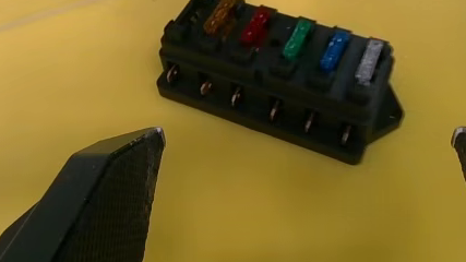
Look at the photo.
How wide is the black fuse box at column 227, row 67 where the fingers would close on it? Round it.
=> 2 inches.
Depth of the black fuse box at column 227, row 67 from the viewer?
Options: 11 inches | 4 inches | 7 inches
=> 7 inches
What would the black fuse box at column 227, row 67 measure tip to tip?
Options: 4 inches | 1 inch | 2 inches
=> 4 inches
